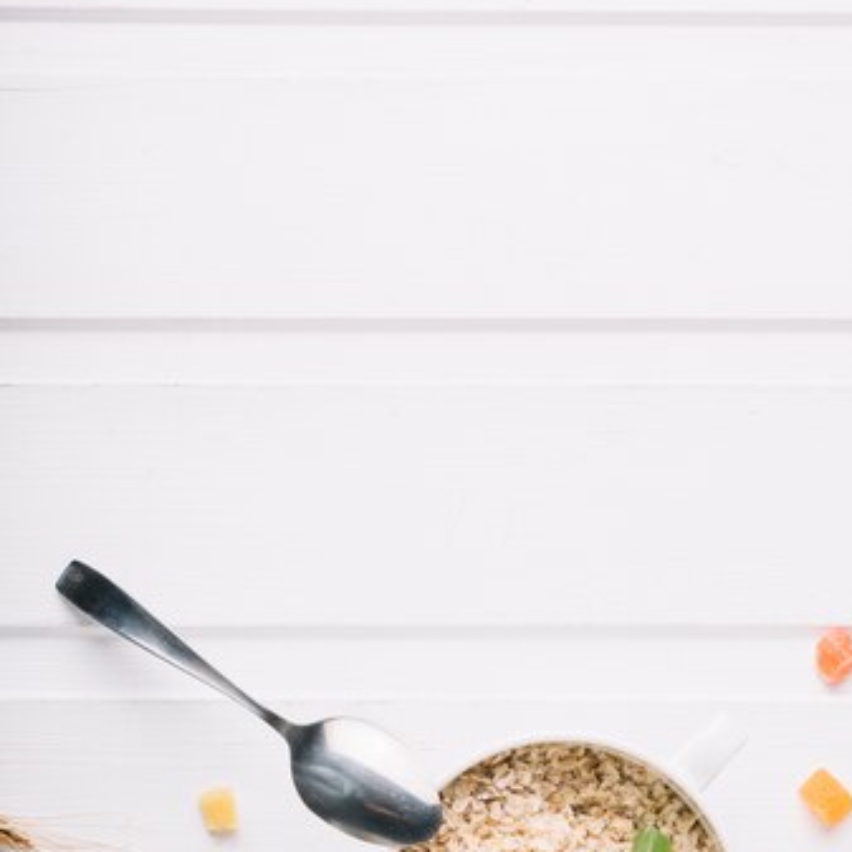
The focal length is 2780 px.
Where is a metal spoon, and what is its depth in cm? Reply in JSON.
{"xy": [319, 749], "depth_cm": 90.3}
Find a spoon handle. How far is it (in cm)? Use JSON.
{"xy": [147, 633], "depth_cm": 91.7}
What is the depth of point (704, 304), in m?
0.939
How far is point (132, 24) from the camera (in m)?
0.939
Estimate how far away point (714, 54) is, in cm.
93.9
